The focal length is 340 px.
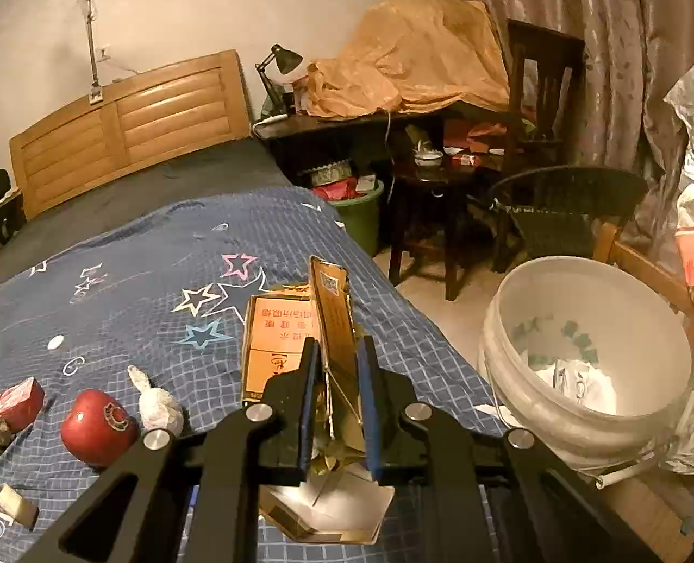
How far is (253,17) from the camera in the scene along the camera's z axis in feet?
4.515

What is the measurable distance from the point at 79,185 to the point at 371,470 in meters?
2.072

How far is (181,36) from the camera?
1285 millimetres

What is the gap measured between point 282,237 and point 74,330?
41.0cm

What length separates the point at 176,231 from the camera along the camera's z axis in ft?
2.214

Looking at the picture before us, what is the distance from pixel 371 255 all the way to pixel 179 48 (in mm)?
1547

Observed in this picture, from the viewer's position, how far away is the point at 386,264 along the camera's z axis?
4.614 feet

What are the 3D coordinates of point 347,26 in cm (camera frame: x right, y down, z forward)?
(0.9, -152.3, 157.6)

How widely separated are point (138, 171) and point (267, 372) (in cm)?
184.9

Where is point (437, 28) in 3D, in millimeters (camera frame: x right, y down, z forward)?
(409, -1108, 1119)

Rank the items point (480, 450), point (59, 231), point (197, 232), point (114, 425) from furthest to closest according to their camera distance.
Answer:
1. point (59, 231)
2. point (197, 232)
3. point (114, 425)
4. point (480, 450)

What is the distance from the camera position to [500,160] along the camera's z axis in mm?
1174

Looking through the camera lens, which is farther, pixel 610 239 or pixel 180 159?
pixel 180 159

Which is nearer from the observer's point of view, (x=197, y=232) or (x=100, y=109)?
(x=197, y=232)

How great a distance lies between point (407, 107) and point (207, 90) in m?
1.070

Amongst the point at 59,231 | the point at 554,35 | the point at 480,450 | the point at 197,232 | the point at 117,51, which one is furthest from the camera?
the point at 117,51

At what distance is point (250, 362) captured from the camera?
13.7 centimetres

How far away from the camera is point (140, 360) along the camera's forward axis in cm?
35.0

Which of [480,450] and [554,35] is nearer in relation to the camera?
[480,450]

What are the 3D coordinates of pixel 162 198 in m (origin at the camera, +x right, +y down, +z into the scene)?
(-0.628, -0.277, 0.987)

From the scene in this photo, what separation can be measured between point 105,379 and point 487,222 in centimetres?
146.4

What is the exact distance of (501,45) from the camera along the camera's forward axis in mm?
1136

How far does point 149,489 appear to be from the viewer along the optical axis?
5.1 centimetres
